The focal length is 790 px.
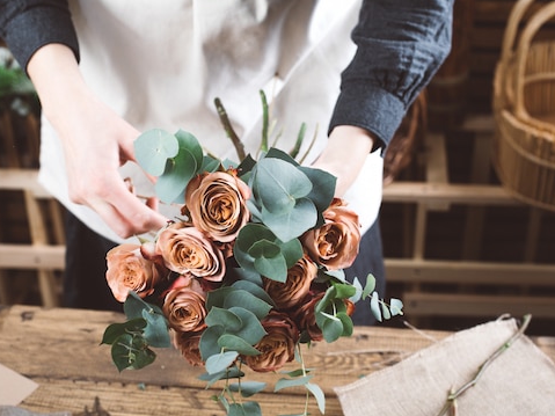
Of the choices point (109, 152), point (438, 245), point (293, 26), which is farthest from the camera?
point (438, 245)

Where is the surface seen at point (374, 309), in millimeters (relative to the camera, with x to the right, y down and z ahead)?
(113, 118, 913)

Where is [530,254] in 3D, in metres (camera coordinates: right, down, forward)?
(0.80, 0.15, 2.52)

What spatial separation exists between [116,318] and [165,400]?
22cm

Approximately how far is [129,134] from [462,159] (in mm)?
1817

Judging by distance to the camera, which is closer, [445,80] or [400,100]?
[400,100]

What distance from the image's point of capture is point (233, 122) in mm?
1347

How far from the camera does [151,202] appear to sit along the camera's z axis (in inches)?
45.4

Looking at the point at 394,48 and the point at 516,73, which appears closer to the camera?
the point at 394,48

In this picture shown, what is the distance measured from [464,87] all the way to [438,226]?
667 millimetres

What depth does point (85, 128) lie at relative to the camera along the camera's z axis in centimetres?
111

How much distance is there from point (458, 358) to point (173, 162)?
63cm

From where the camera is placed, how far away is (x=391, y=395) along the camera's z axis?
1167 mm

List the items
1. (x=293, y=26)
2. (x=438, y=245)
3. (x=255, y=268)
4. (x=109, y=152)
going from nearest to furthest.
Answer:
(x=255, y=268), (x=109, y=152), (x=293, y=26), (x=438, y=245)

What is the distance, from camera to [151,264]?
84 cm

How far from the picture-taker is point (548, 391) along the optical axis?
1.16 meters

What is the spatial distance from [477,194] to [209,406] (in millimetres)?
1315

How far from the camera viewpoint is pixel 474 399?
1149 millimetres

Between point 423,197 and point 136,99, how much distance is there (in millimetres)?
1134

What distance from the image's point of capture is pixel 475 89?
261 centimetres

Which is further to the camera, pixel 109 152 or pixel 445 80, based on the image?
pixel 445 80

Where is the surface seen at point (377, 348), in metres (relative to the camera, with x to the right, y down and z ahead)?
(0.16, 0.23, 1.27)

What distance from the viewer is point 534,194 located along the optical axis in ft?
6.90
